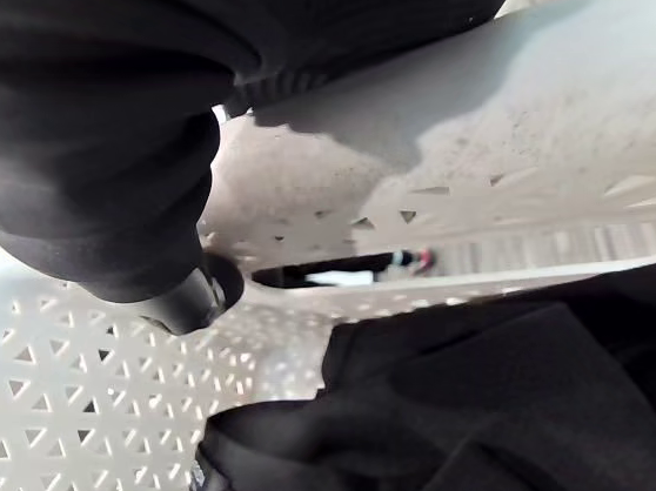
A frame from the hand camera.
Q1. Give me the range from the camera to the spot at pixel (45, 239). Give it in centimetres. Just the number.
A1. 5.3

Q2. Give me the range from the camera to the black garment near (484, 421). Give it in centimetres. Just the number.
A2. 12.2

Q3. Give me the range from the camera to the spot at pixel (49, 281). Give it in centimetres. Just the number.
A3. 12.1

Q4. Give me the range from the camera to the spot at pixel (610, 35). Give it in centimetres. Just the number.
A4. 6.5

